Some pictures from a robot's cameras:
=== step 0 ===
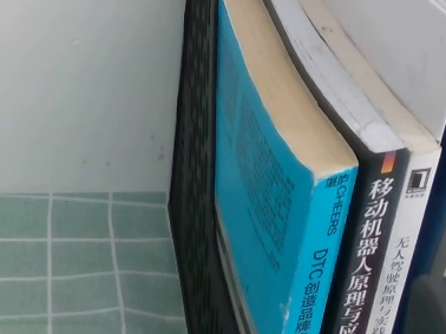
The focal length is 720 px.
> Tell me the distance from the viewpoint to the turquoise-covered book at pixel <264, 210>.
I'd estimate 322 mm.
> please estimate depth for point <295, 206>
Approximately 289 mm.
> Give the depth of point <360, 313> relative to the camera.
Estimated at 331 mm.
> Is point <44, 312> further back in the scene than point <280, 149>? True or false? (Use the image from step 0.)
true
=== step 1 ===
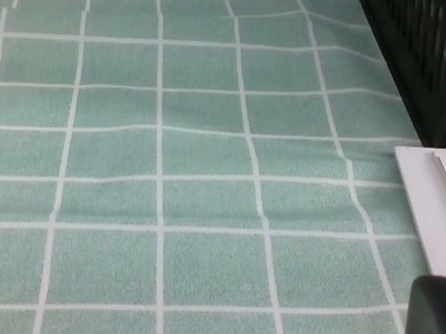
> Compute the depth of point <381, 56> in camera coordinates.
Close to 493 mm.
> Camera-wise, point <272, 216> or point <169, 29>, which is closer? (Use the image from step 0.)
Point <272, 216> sits closer.
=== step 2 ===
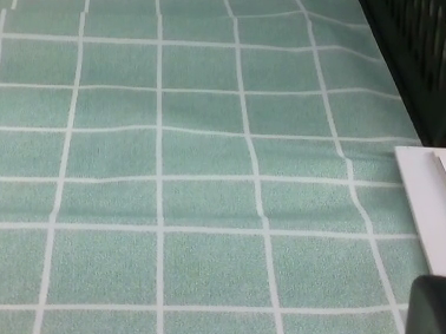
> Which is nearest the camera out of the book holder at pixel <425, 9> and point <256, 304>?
It's point <256, 304>.
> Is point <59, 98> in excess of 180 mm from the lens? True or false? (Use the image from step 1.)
true
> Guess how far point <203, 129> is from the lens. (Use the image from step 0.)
It's roughly 466 mm from the lens.
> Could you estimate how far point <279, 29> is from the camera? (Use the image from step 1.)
The camera is 498 mm from point <279, 29>.
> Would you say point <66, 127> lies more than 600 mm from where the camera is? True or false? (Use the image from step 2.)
false
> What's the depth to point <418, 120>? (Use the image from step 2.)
It's roughly 430 mm from the lens.
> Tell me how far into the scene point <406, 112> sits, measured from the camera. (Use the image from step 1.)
Looks like 442 mm.
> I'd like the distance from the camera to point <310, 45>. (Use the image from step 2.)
That's 487 mm.
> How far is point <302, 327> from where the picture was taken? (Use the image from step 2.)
Approximately 311 mm.
